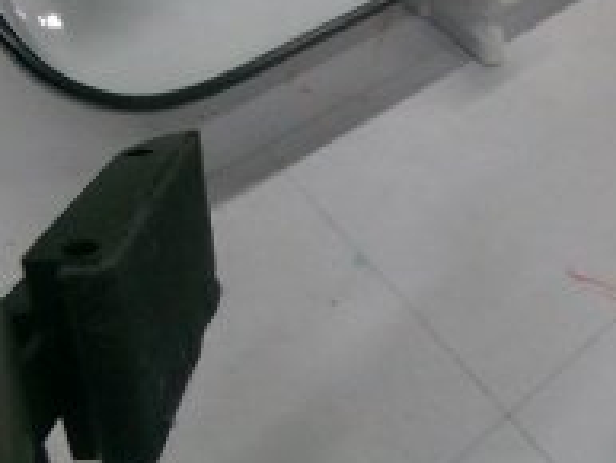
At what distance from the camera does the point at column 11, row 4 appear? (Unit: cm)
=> About 14.4 cm.
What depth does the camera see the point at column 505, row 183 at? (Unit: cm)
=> Depth: 18.0 cm.
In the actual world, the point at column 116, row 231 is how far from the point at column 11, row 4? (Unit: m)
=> Around 0.083 m, point to point.
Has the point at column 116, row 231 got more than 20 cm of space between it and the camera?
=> no
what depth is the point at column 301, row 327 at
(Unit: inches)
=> About 6.2 in.
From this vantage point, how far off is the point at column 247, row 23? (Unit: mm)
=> Around 161 mm.
